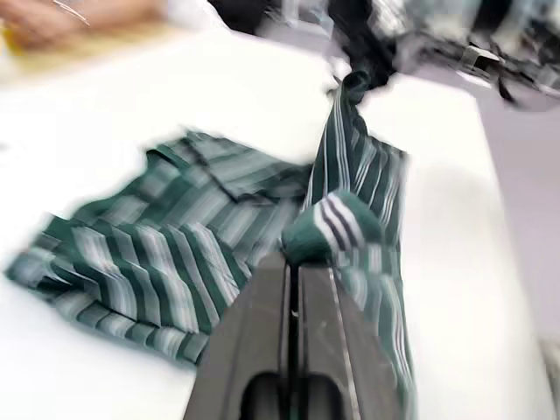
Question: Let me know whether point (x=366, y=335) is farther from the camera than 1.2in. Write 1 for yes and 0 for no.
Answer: 1

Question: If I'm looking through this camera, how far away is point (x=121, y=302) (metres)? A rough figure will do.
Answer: Roughly 0.17m from the viewpoint.

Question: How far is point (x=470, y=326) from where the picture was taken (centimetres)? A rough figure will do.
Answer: It's about 22cm away.

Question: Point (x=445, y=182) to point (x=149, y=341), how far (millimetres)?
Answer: Roughly 393mm in a straight line.

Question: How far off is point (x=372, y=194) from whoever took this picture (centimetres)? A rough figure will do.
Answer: The camera is 31cm from point (x=372, y=194).

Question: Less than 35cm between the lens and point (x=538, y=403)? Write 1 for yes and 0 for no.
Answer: 1

